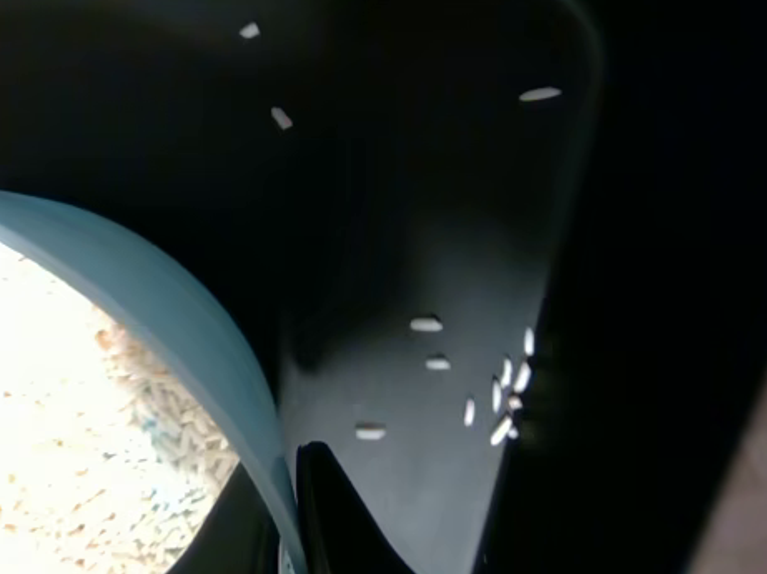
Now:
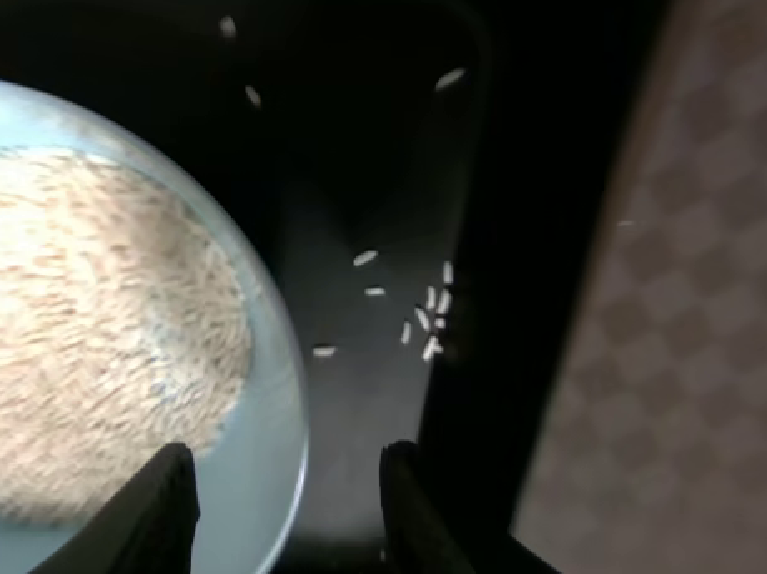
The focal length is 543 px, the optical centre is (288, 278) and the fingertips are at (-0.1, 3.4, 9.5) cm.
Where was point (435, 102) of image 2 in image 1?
[519, 126]
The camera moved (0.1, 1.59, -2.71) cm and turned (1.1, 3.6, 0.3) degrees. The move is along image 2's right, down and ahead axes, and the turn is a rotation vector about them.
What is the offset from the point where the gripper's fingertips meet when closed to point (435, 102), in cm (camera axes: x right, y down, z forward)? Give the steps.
In image 1: (519, 126)
Lens distortion: small
With the camera's turn undone = (519, 126) rotated by (-1.1, -3.6, -0.3) degrees = (478, 140)
Parallax in x = 478 - 435 = 43 px
Pixels from centre = 478 - 288 = 190 px
Depth = (focal length × move right - pixels from centre × move ahead) / parallax = (543 × 0.1 - 190 × (-2.71)) / 43 = (54.3 - (-514.9)) / 43 = 569.2 / 43 = 13.2 cm
Right of the camera = (x - centre x) × depth / focal length = (435 - 288) × 13.2 / 543 = 3.6 cm
Down from the camera = (y - centre y) × depth / focal length = (102 - 278) × 13.2 / 543 = -4.3 cm
From the fingertips = (right, down, depth) - fingertips = (3.6, -4.3, 13.2) - (-0.1, 3.4, 9.5) = (3.7, -7.7, 3.7) cm
Is that point where the fingertips would close? no
